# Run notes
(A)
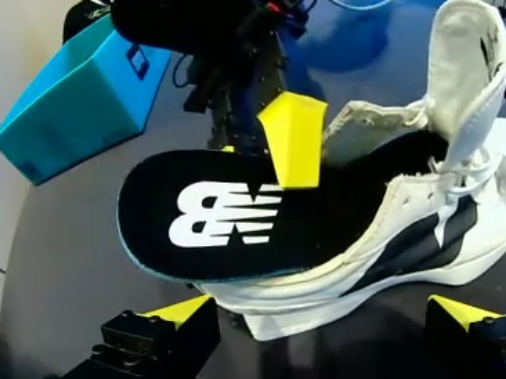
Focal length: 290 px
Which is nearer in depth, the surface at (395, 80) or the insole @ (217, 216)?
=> insole @ (217, 216)
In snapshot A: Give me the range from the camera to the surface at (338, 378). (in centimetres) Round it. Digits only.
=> 16
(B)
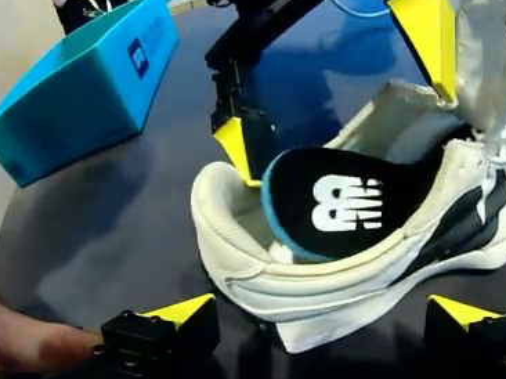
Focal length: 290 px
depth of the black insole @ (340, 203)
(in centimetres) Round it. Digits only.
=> 13
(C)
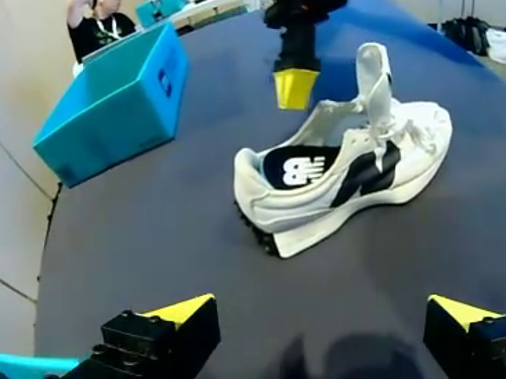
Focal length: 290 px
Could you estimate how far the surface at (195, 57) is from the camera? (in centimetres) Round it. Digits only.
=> 78
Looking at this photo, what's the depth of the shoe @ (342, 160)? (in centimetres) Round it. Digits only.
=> 26
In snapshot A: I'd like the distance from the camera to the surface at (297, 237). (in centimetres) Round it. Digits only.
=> 13
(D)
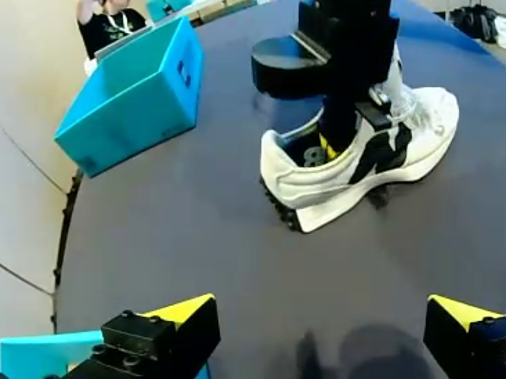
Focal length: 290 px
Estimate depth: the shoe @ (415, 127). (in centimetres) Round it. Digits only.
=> 30
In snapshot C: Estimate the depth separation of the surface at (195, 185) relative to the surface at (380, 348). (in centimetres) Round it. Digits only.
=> 21
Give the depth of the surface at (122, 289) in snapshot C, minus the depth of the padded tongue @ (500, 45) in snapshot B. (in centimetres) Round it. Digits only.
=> 28
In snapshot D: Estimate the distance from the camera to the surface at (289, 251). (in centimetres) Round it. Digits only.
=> 34
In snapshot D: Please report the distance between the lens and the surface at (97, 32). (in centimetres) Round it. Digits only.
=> 158
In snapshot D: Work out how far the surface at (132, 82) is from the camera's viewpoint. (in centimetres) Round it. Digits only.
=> 83
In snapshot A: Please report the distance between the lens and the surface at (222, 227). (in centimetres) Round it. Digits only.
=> 11
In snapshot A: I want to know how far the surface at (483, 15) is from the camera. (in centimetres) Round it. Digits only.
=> 7
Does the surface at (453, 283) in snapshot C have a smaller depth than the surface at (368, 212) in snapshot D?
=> yes
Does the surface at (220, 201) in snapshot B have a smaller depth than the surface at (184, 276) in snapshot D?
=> yes
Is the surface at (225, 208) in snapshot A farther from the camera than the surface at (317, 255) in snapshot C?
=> no
